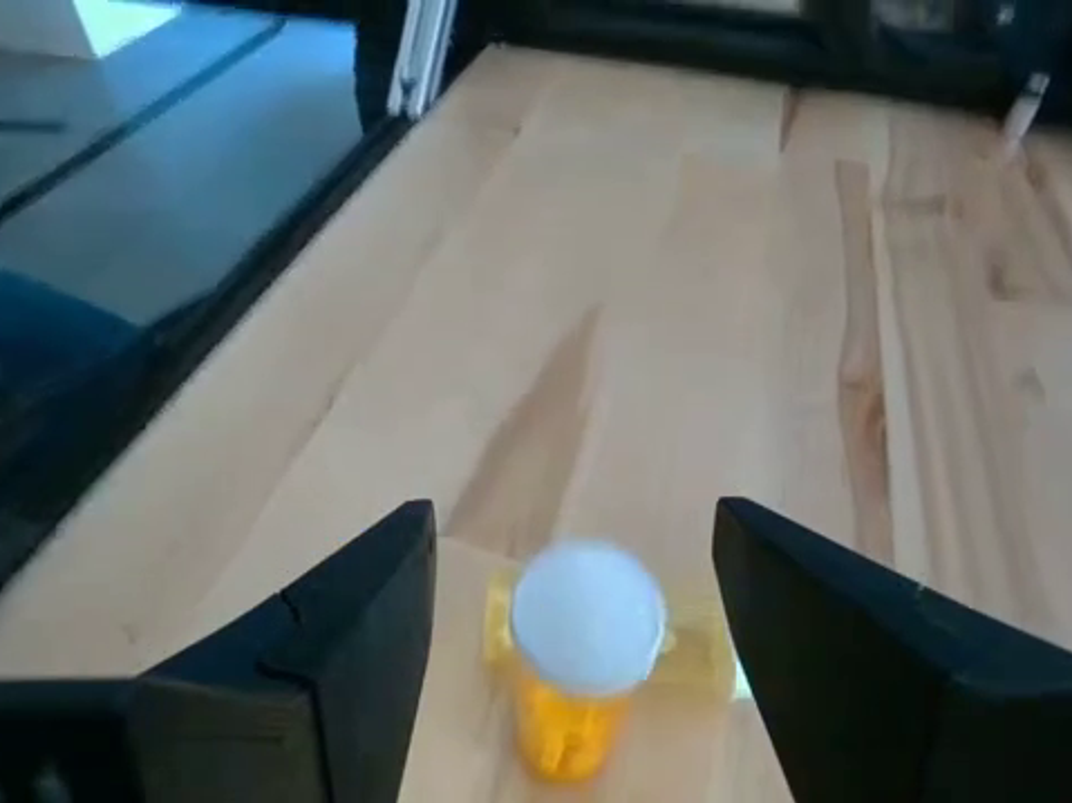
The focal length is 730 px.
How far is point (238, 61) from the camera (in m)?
2.376
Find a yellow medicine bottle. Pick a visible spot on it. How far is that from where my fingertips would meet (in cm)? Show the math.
Where the fingertips would meet: pixel (587, 527), depth ≈ 10.9 cm
Yellow medicine bottle: pixel (589, 611), depth ≈ 12.3 cm
Ahead = object depth − fingertip depth = 12.3 − 10.9 = 1.4 cm
Right of the fingertips ≈ 0.2 cm
Down from the fingertips ≈ 1.7 cm
Total distance = √(ahead² + right² + down²) = √(1.4² + 0.2² + 1.7²) = 2.2 cm
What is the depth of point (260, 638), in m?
0.065
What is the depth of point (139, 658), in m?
0.175
